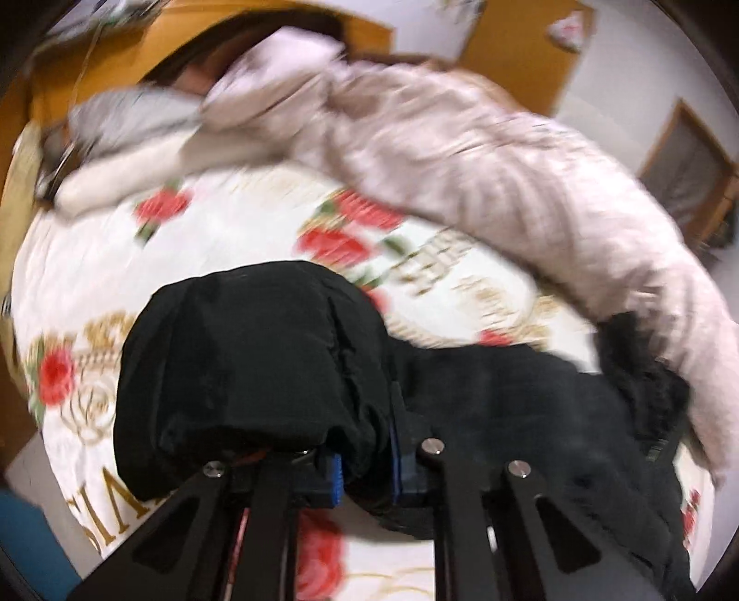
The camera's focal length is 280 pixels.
Q1. Is pixel x=350, y=166 more remote from the camera than pixel x=533, y=431?
A1. yes

Q2. Is pixel x=582, y=211 more remote from the camera than pixel x=318, y=140?
A2. no

Q3. Is pixel x=568, y=450 more remote from the camera than pixel x=524, y=265?
A3. no

Q4. Distance of pixel x=324, y=537 relative to pixel x=568, y=450? Round it. Write numbers in words.
A4. seventeen centimetres

Q5. At what distance from the camera does pixel x=324, y=537 appear? Round it. Write numbers in words.
A5. fourteen centimetres

Q6. What's the as-the-crow-flies distance from pixel x=582, y=211 to pixel x=524, y=265? Round it. Write numbers in words.
A6. thirteen centimetres

